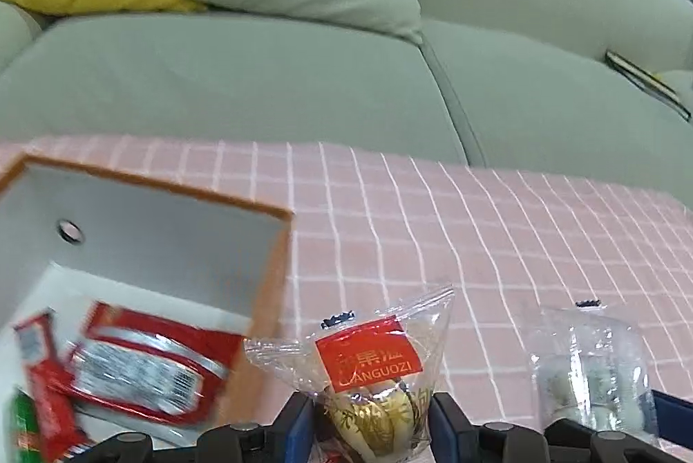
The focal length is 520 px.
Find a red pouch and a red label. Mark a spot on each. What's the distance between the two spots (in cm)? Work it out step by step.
Red pouch: at (133, 362), depth: about 30.1 cm
Red label: at (372, 353), depth: about 14.7 cm
Difference in the image plane: about 15.6 cm
Depth difference = 30.1 - 14.7 = 15.4 cm
Straight-line distance = sqrt(difference in the image plane^2 + depth difference^2) = sqrt(15.6^2 + 15.4^2) = 21.9 cm
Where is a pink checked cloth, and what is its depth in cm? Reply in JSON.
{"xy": [387, 228], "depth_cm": 51.1}
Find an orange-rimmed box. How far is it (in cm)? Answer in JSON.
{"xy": [64, 237], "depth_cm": 35.8}
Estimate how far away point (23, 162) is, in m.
0.303
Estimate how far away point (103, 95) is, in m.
0.577
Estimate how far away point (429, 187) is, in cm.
58.2
